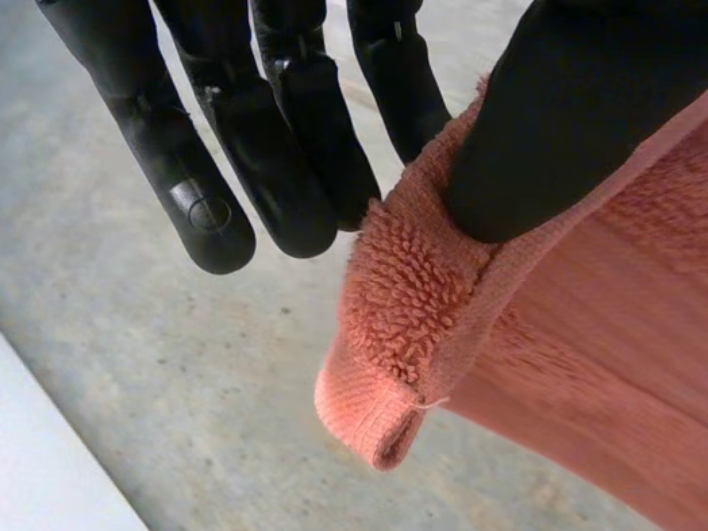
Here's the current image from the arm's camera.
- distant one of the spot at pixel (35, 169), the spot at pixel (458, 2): the spot at pixel (35, 169)
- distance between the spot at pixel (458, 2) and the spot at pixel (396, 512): 23.2 inches
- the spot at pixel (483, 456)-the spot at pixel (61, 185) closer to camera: the spot at pixel (483, 456)
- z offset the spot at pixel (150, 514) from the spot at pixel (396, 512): 4.5 inches
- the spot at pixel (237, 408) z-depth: 24.5 inches
